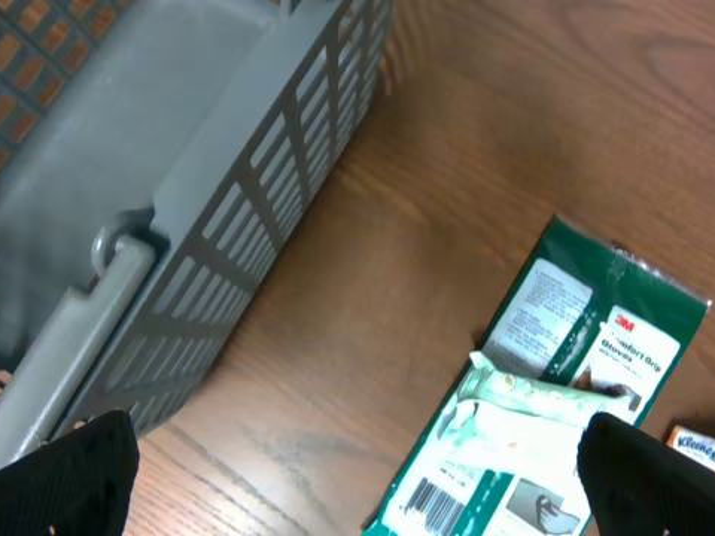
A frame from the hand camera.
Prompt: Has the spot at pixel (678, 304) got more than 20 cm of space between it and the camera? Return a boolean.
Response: True

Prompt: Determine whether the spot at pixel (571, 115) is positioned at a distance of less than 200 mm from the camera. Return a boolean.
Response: False

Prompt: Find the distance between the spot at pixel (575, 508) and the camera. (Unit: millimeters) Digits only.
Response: 354

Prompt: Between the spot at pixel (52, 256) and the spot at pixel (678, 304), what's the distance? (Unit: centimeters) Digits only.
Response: 50.4

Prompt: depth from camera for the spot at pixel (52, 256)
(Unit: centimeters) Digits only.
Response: 38.3

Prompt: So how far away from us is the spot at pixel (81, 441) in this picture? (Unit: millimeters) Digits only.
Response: 80

